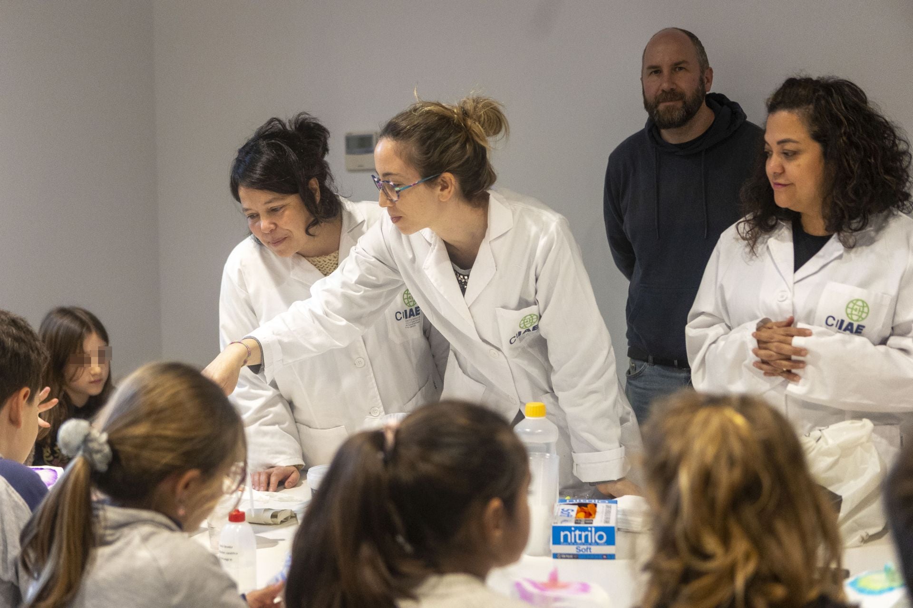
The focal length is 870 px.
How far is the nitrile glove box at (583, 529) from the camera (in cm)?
168.2
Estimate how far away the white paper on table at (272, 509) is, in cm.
197.0
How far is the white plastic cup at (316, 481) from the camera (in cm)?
191.8
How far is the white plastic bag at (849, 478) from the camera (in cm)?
171.1
